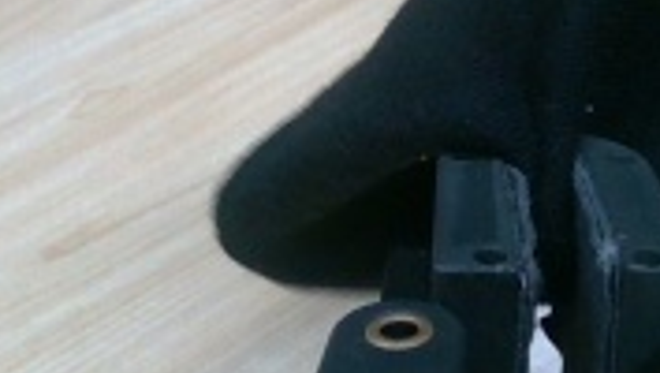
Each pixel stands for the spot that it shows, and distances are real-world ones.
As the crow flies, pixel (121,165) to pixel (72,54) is 7.1 cm.
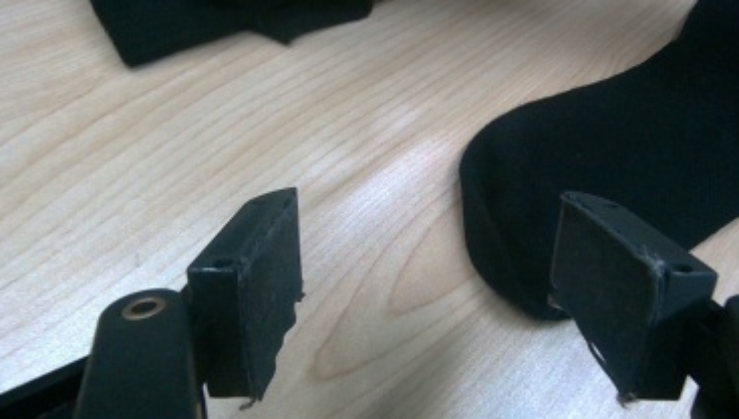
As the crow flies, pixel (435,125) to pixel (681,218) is 9.8 cm.
